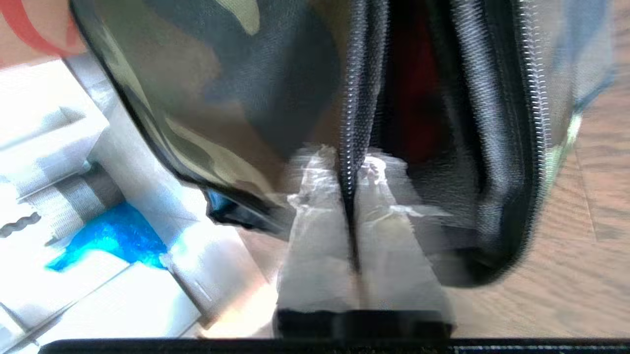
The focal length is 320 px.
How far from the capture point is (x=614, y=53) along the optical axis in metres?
0.182

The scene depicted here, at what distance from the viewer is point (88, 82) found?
27.42 inches

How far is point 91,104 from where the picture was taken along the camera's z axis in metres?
0.667

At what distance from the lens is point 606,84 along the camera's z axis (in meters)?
0.192

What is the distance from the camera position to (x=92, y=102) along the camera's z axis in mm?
672
